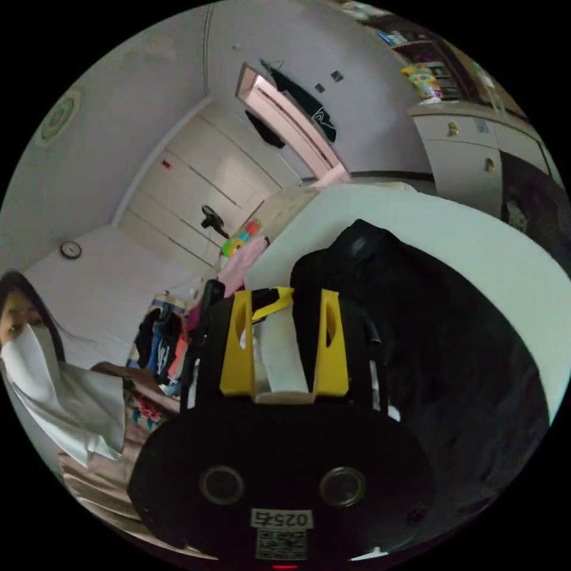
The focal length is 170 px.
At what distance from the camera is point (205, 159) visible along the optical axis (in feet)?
7.08

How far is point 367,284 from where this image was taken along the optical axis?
23.2 cm

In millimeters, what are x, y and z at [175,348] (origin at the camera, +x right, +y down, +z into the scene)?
(-610, 310, 760)

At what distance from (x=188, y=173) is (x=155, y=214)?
0.95m

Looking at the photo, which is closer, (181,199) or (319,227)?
(319,227)

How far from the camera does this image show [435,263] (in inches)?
6.95

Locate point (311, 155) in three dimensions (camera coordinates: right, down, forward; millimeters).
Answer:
(386, -2176, 2163)

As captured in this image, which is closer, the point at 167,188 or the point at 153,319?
the point at 153,319

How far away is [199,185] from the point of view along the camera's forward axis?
2372 mm

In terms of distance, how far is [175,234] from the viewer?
2630mm

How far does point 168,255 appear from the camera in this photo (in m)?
2.76

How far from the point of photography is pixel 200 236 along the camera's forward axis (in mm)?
2829

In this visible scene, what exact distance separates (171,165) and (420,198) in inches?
138.70

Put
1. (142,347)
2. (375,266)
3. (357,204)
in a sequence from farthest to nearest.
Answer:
(142,347) > (357,204) > (375,266)

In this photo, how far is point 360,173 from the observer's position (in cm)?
169.9

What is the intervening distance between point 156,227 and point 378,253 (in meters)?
3.58

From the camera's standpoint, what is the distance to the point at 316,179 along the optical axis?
2555 millimetres

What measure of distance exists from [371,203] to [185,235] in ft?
10.85

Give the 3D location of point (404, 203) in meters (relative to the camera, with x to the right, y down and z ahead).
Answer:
(0.234, -0.176, 0.260)

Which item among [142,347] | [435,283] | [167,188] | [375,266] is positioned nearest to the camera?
[435,283]

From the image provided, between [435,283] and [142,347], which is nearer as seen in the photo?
[435,283]

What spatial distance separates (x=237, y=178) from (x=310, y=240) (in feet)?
9.81

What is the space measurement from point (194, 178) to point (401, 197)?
10.695ft
